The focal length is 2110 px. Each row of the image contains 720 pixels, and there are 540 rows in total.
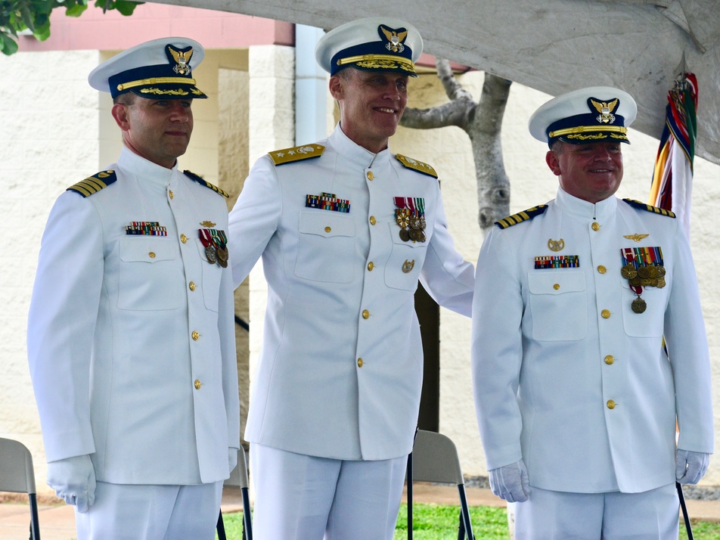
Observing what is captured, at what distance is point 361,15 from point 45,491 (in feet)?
27.0

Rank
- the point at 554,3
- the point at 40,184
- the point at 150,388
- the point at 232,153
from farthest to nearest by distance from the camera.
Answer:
the point at 232,153
the point at 40,184
the point at 554,3
the point at 150,388

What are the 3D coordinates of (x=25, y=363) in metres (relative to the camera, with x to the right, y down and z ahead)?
(-2.27, 0.63, 14.31)

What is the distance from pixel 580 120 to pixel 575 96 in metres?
0.12

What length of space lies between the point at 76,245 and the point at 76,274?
109 millimetres

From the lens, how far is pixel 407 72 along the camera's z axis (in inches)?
252

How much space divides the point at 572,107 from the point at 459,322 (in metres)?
9.03

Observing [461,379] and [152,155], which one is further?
[461,379]

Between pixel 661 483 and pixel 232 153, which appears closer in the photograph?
pixel 661 483

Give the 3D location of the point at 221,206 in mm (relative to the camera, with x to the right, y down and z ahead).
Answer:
(-400, -183, 6125)

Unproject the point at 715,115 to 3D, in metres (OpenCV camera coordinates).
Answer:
(1.26, -0.55, 7.52)

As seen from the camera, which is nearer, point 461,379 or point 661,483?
point 661,483

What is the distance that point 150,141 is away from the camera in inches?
221

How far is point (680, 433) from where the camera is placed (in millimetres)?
6287

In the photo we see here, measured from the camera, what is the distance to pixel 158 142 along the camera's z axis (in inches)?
221

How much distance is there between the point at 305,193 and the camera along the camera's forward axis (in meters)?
6.52

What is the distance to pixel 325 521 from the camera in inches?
245

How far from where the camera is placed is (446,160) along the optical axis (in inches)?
613

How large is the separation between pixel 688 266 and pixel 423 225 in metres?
0.84

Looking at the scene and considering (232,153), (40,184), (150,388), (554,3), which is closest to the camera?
(150,388)

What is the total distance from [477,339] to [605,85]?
138 cm

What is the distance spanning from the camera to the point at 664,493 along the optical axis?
20.3 ft

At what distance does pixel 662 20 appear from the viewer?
23.8 ft
